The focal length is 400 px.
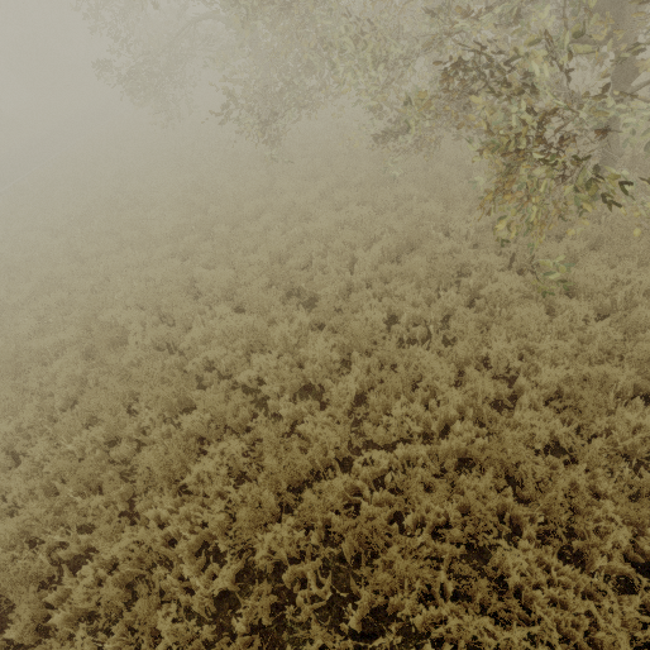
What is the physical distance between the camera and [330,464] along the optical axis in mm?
5773

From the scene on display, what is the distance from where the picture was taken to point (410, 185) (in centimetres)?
1100

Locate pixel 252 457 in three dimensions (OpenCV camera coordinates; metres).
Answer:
(-1.14, 2.07, 6.10)

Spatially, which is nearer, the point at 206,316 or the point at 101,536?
the point at 101,536

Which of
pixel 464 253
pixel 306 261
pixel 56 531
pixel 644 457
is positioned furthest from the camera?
pixel 306 261

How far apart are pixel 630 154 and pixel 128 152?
19110 mm

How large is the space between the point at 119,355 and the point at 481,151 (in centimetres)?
706

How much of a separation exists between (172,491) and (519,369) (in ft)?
18.3

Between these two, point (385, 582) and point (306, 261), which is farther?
point (306, 261)

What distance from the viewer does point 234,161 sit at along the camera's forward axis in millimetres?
15534

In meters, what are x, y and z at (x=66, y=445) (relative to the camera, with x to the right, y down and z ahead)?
(-4.30, 2.01, 6.35)

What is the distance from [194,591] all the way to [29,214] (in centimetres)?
1752

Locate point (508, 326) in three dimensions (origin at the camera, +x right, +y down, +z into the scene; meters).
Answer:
(2.96, 0.06, 6.76)

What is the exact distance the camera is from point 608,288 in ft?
23.2

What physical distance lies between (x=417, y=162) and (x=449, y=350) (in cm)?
724

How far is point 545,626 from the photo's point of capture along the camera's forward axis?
3.81 m

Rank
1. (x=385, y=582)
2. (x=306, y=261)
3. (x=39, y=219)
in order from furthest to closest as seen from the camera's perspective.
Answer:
(x=39, y=219) > (x=306, y=261) > (x=385, y=582)

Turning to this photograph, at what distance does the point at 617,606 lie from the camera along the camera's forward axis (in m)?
3.61

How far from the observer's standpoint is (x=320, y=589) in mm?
4346

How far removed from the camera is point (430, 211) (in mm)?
9788

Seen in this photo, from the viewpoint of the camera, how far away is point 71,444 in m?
6.56
